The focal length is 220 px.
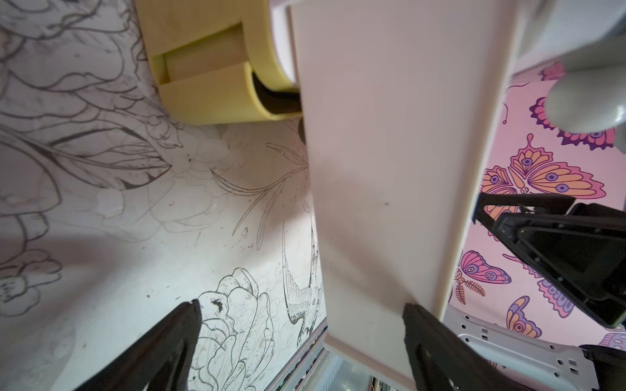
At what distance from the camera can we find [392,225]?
0.278 feet

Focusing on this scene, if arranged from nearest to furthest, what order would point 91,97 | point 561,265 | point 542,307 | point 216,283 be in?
point 91,97 < point 216,283 < point 561,265 < point 542,307

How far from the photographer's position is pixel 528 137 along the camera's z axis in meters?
0.560

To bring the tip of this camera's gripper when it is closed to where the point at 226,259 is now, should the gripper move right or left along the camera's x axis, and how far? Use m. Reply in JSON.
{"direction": "left", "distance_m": 0.054}

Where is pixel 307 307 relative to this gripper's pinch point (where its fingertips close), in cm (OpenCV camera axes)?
(0.5, 8.3, 17.6)

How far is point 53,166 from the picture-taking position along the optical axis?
8.1cm

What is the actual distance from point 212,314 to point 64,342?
73 millimetres

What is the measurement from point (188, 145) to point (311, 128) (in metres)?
0.080

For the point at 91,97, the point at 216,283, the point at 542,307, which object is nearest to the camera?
the point at 91,97

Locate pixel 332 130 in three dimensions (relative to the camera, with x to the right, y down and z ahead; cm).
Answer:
(1.0, -2.0, 7.8)

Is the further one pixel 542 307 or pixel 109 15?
pixel 542 307

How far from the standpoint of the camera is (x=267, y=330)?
0.205m

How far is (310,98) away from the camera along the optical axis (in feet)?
0.249

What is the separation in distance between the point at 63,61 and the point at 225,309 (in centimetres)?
15.1

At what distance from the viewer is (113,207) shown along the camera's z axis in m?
0.098

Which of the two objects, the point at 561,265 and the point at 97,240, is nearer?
the point at 97,240

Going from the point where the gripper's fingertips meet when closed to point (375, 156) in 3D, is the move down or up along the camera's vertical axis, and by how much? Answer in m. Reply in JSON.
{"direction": "up", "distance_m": 0.062}

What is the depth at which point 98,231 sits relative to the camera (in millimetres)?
94

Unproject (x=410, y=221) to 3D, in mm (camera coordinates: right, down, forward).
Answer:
(40, 10, 81)

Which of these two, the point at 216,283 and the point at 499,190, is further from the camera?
the point at 499,190

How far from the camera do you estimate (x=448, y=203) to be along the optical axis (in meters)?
0.072

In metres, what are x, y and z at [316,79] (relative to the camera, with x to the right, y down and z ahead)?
(0.004, -0.034, 0.072)

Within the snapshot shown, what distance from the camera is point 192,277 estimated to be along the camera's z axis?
0.440 feet

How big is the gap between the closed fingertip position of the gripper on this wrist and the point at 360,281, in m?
0.031

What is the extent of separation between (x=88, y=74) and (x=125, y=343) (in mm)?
115

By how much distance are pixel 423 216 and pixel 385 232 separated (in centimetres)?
1.6

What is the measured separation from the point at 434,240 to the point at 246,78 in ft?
0.279
